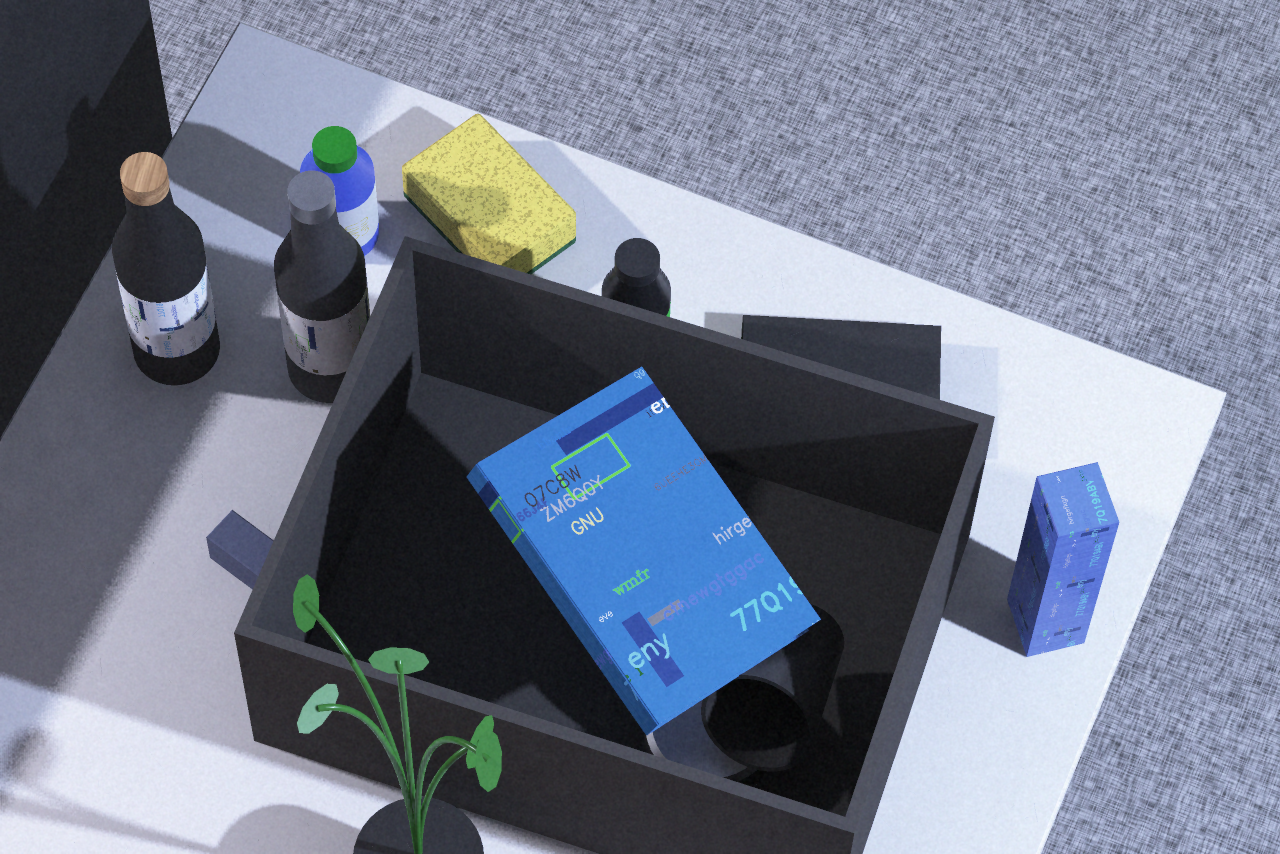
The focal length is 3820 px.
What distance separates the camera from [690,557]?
2392 millimetres

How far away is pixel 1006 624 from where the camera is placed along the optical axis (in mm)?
2545

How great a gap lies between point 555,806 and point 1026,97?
5.002 ft

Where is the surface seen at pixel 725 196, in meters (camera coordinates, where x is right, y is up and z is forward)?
(0.083, 0.224, 3.707)

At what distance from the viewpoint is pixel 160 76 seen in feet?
9.505

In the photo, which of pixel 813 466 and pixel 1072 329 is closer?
pixel 813 466

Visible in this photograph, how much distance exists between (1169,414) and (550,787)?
0.532 meters

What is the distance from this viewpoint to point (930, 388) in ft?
8.523

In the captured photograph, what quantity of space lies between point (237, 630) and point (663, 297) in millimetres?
385

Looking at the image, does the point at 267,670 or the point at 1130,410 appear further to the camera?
the point at 1130,410

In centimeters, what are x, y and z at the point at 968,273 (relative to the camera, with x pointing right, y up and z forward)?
(31.6, 14.8, 367.1)

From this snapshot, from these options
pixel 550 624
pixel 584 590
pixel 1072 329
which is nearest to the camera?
pixel 584 590

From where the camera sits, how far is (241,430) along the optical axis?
2.603 metres

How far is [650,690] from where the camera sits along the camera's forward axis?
2.348 m

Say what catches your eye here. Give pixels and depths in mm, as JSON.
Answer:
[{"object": "box", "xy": [1062, 558], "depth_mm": 2404}, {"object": "bottle", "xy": [319, 289], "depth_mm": 2483}]

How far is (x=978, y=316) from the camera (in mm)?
2654

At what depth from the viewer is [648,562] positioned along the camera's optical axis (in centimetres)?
238.1

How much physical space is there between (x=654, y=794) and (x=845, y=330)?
0.421 metres
